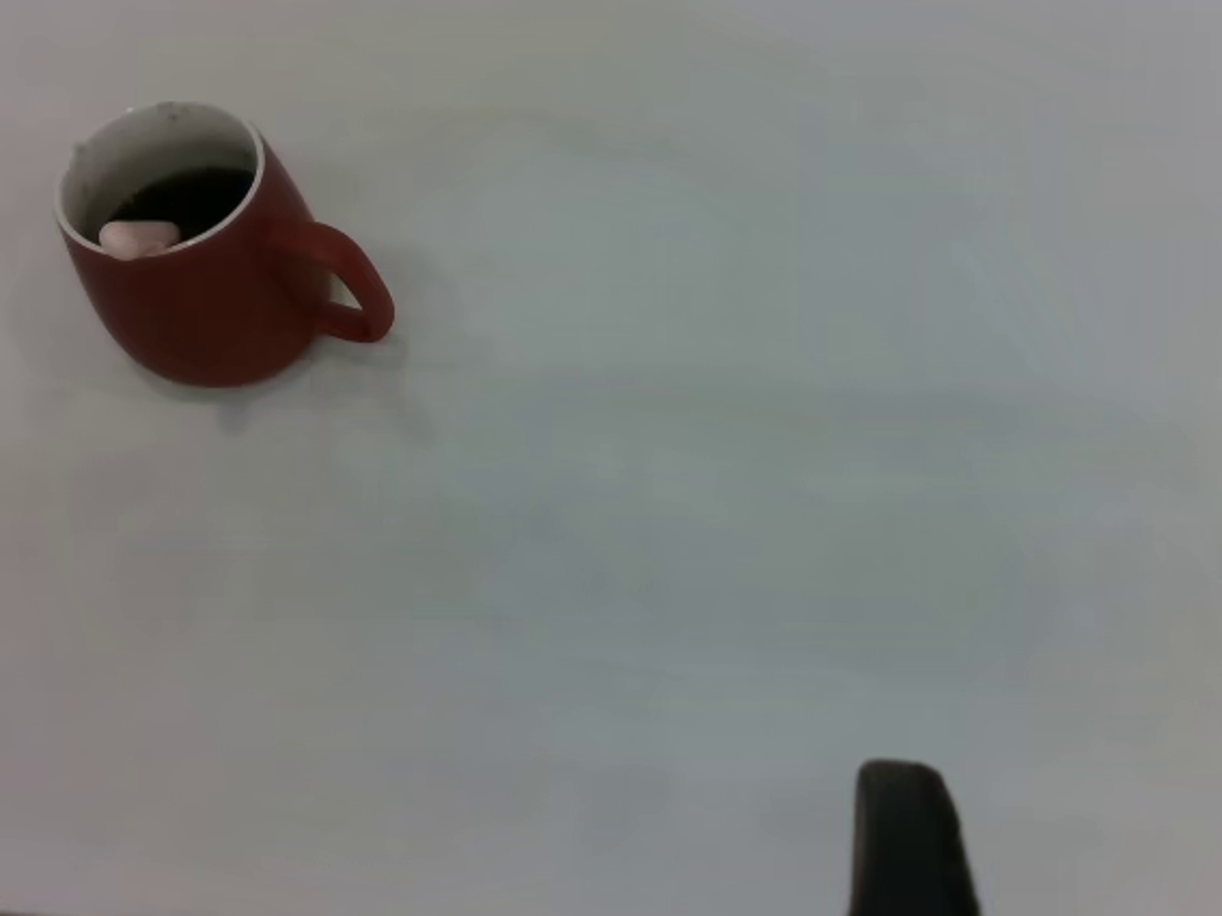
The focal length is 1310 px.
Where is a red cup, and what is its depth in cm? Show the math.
Pixel: (205, 320)
Edge pixels: (116, 342), (295, 186)
Apparent span = sqrt((295 - 116)^2 + (342 - 186)^2) = 237 px
Real span ≈ 10.2 cm
Distance from the camera = focal length * real span / apparent span = 1310 * 10.2 / 237 = 56.4 cm
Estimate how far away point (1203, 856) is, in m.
0.475
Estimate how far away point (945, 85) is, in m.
0.657
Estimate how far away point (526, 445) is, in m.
0.558
